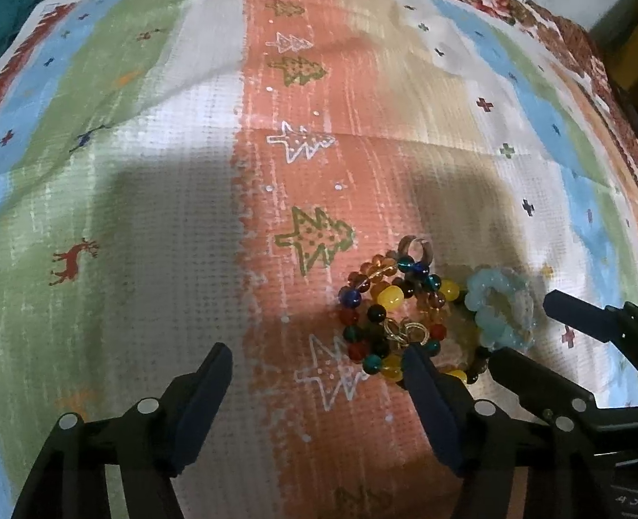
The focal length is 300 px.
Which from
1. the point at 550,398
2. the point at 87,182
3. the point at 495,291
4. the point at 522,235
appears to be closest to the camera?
the point at 550,398

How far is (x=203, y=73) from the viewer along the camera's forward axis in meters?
0.183

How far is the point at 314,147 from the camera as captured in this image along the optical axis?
0.592ft

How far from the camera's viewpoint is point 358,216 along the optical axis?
17.0 centimetres

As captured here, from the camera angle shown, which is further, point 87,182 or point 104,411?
point 87,182

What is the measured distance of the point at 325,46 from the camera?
226 millimetres

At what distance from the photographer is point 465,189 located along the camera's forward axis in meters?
0.198

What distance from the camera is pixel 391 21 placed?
0.281 m

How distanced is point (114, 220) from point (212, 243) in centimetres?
6.2

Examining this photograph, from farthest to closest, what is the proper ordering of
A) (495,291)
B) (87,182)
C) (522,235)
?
(522,235)
(495,291)
(87,182)

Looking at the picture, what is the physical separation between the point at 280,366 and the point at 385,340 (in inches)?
2.12

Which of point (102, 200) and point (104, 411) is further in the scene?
point (102, 200)

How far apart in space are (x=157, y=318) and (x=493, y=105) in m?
0.342

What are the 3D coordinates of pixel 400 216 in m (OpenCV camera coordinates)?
(0.049, -0.026, 0.176)

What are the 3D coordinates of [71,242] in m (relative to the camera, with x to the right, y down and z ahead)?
(-0.142, -0.012, 0.129)

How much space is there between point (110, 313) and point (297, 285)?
100mm

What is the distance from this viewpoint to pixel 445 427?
2.76 inches

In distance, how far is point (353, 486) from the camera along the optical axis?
11.8 centimetres

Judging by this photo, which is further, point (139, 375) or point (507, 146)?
point (507, 146)

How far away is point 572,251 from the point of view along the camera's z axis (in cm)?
20.8

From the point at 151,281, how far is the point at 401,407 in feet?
0.472

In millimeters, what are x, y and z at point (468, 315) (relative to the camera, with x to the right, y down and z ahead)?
(92, 34, 166)

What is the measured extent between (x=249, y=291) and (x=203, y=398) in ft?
0.225
